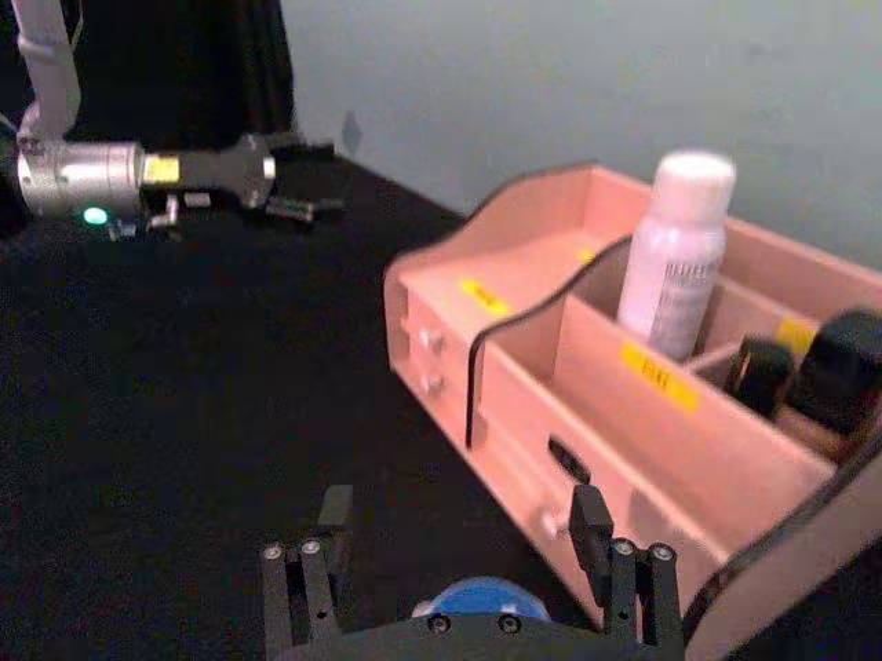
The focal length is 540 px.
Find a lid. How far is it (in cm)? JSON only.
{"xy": [693, 186], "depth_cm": 24.7}
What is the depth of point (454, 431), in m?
0.37
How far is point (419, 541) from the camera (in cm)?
30.7
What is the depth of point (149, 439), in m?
0.37
